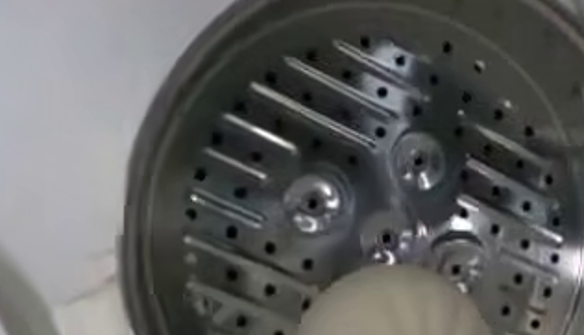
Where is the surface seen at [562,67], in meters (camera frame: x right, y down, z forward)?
(0.163, -0.061, 0.354)

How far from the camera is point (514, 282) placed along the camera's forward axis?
1.260ft

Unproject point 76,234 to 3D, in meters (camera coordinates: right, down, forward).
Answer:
(-0.164, 0.052, 0.487)

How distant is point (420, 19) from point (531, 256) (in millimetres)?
171

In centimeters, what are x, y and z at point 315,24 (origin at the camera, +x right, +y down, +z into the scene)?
(1.5, -8.4, 36.9)

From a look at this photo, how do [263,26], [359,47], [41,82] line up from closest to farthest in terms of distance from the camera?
[263,26] < [359,47] < [41,82]

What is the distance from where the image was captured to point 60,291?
0.482 m

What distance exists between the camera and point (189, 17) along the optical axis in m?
0.515

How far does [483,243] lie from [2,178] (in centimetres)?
35.6

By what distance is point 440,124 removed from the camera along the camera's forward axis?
381 mm

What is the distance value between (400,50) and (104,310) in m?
0.226

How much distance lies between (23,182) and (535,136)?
0.376 meters

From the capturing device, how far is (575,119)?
1.227ft

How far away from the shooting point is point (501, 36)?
1.226 feet

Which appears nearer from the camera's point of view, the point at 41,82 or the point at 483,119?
the point at 483,119

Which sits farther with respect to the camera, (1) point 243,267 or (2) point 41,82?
(2) point 41,82

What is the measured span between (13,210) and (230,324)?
22.0cm

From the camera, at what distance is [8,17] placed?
19.39 inches

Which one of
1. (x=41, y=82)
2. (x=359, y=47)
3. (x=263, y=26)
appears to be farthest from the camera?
(x=41, y=82)

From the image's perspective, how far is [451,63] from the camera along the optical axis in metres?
0.384

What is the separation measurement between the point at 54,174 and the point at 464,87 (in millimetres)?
314

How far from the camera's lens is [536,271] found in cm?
38.7

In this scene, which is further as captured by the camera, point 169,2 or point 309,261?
point 169,2
